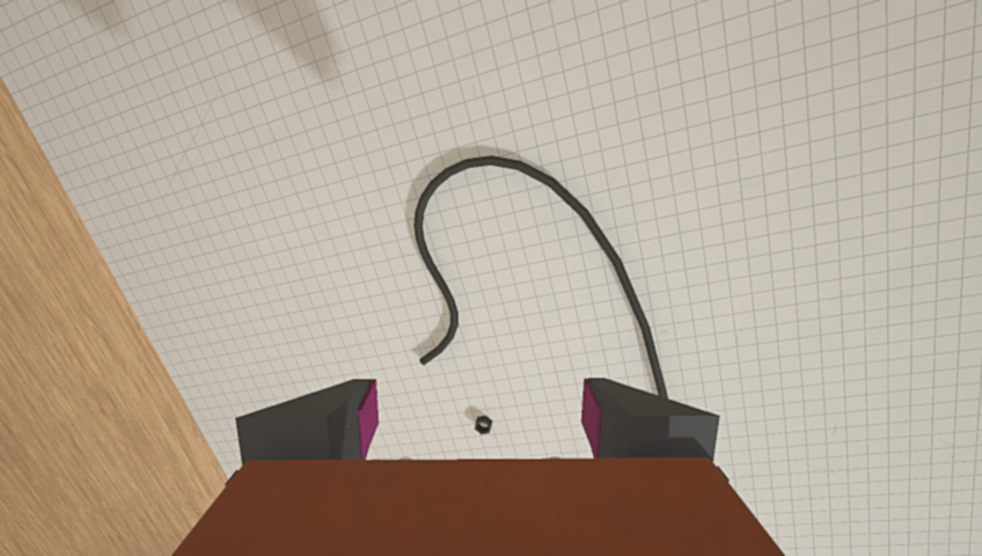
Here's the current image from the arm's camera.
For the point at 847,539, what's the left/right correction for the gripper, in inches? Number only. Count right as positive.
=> 8.1
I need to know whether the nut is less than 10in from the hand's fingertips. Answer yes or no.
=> Yes.
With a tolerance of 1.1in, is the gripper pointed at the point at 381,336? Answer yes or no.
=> No.
